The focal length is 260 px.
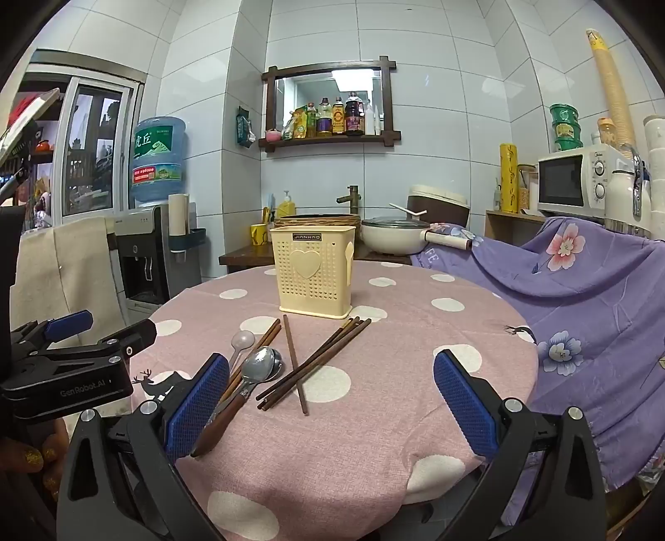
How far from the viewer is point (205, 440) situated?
7.05 inches

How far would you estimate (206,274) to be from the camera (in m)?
1.14

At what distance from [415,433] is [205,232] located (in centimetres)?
110.6

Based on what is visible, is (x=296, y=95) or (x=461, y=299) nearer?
(x=461, y=299)

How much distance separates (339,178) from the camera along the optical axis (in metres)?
1.30

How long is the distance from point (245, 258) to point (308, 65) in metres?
1.17

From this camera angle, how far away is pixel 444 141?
1.14 m

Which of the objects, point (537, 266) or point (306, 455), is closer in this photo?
point (306, 455)

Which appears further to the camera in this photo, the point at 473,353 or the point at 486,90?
the point at 486,90

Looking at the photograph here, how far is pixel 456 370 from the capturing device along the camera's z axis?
8.9 centimetres

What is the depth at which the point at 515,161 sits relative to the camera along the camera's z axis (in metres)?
0.93

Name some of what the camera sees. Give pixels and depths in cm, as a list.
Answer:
- pale plastic spoon (242, 341): 34.7 cm
- wooden handle (224, 424): 20.4 cm
- round worktop (374, 437): 19.6 cm
- cream perforated plastic holder (314, 271): 43.2 cm

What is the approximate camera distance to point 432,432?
19.1cm

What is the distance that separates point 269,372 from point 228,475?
142mm

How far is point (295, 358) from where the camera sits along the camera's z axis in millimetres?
325

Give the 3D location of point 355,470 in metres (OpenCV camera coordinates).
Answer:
(0.018, 0.151, 0.161)

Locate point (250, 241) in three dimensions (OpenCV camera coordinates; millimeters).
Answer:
(-437, -205, 1306)

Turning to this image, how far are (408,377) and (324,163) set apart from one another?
4.144 ft
